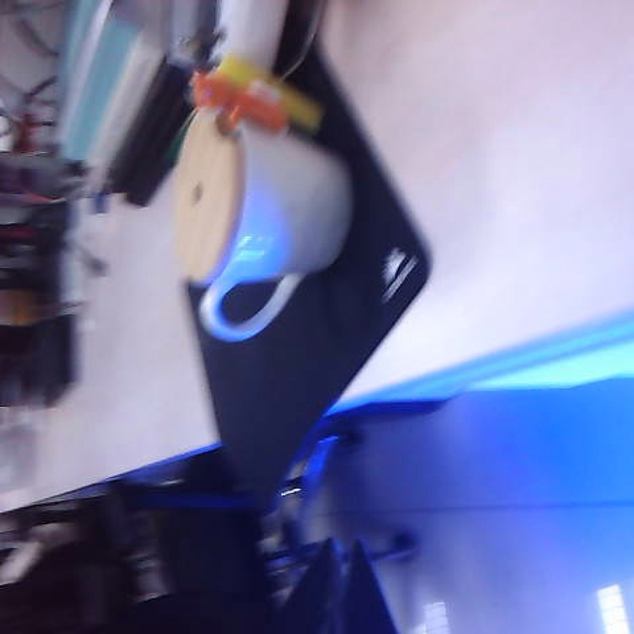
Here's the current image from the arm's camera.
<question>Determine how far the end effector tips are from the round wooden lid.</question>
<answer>11.0 in away.</answer>
